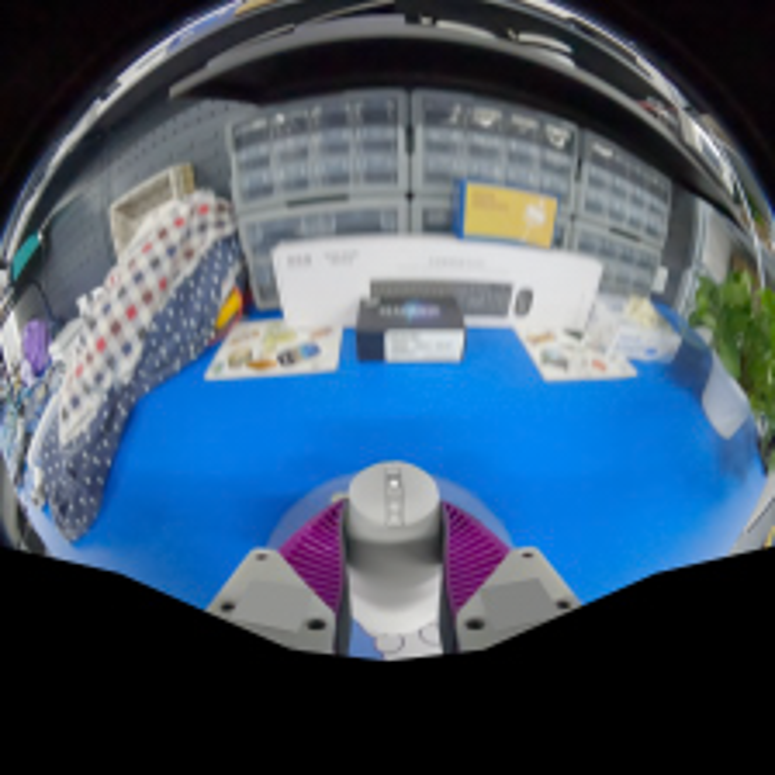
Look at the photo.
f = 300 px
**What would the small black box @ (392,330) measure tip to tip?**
5.4 inches

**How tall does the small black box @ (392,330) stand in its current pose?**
2.1 inches

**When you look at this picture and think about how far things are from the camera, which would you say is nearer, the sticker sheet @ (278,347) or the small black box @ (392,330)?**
the small black box

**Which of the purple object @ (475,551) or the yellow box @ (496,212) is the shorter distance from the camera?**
the purple object

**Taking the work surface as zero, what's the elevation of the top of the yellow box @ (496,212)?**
8.6 inches

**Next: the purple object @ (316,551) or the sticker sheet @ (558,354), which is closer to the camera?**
the purple object

